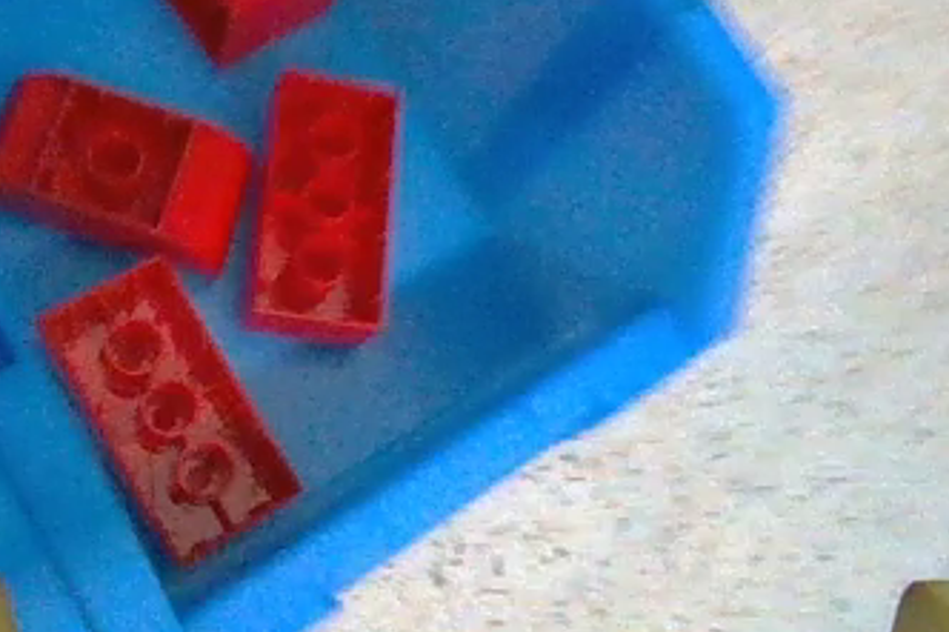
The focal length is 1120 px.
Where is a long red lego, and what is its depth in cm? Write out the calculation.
Location: (184, 436)
Opposite edges: (95, 290), (239, 530)
Apparent size = √((239 − 95)² + (530 − 290)²) = 280 px
Actual size ≈ 6.3 cm
Depth = focal length × actual size ÷ apparent size = 1120 × 6.3 ÷ 280 = 25.2 cm
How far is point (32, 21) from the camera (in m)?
0.288
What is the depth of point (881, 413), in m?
0.329
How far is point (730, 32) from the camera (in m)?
0.214
